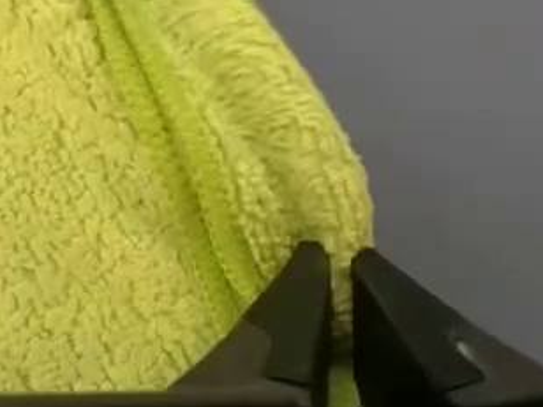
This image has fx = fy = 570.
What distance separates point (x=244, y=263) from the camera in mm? approx. 116 millimeters
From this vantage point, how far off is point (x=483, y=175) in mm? approx. 114 millimeters
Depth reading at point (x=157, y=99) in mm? approx. 118 millimeters
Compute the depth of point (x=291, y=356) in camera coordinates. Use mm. approx. 66 millimeters
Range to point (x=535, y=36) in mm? approx. 117 millimeters
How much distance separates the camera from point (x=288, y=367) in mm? approx. 63 millimeters
